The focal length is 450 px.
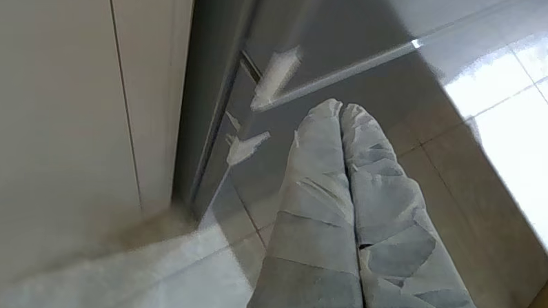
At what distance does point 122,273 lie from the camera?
105.3 centimetres

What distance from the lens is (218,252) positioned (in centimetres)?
112.6

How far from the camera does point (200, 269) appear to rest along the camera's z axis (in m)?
1.094

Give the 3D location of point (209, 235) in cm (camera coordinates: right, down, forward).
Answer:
(-16.1, 20.2, 113.8)

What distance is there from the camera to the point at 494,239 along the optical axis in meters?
1.331

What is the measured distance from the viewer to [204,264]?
1103mm

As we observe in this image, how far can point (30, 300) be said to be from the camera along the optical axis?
96.2 cm

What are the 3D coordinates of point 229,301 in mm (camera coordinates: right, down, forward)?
(-103, 341, 1057)

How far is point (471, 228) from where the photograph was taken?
1.326 metres

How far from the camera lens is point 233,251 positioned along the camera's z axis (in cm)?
113.2

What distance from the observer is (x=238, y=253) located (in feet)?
3.718

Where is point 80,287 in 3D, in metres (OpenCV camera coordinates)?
(-0.415, 0.287, 0.992)

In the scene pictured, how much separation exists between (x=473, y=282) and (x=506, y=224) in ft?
0.715
